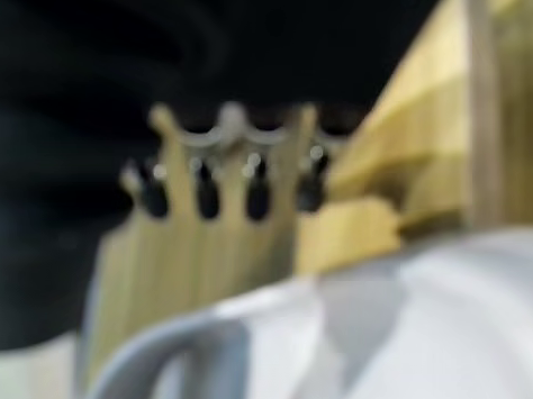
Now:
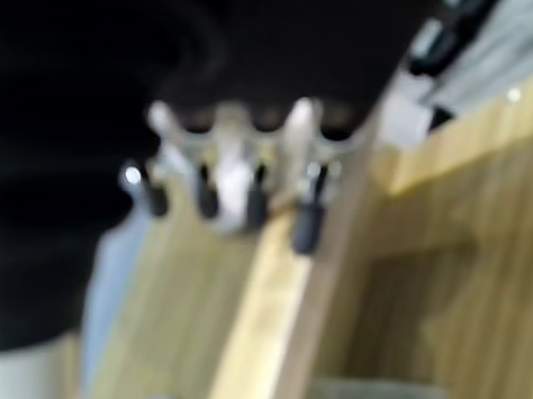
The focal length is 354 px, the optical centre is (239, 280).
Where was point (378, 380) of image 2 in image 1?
hidden
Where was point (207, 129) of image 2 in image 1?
on the gripper
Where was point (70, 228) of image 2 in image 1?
on the gripper
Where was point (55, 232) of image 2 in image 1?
on the gripper
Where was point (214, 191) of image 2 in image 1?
on the gripper
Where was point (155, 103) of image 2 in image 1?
on the gripper
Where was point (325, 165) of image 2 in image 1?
on the gripper
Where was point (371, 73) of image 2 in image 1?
on the gripper
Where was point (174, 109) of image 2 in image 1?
on the gripper
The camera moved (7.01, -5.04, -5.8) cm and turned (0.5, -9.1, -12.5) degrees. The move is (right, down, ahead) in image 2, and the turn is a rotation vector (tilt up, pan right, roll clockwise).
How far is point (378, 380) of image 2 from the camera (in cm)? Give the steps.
Same point in image 1: hidden, so can't triangulate
Estimated depth: about 36.6 cm
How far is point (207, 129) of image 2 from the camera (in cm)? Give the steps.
Same point in image 1: it moves with the camera, so can't triangulate
Estimated depth: about 11.8 cm
